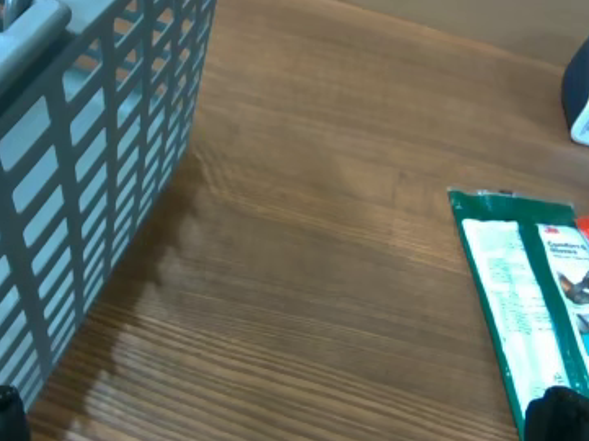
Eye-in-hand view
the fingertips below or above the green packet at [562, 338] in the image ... below
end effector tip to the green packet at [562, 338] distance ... 40.6 cm
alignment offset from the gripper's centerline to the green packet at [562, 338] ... 22.5 cm right; 19.8 cm down
